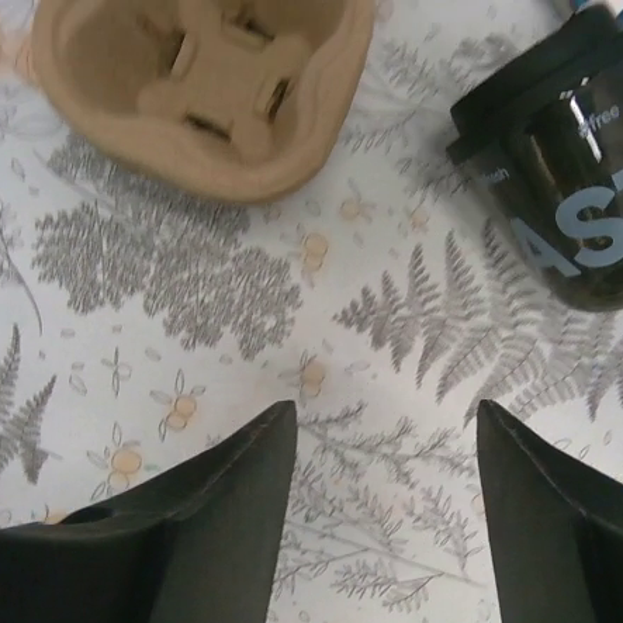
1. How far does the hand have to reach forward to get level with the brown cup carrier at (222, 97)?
About 5.8 in.
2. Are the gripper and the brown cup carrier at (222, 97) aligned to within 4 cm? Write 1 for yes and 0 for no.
0
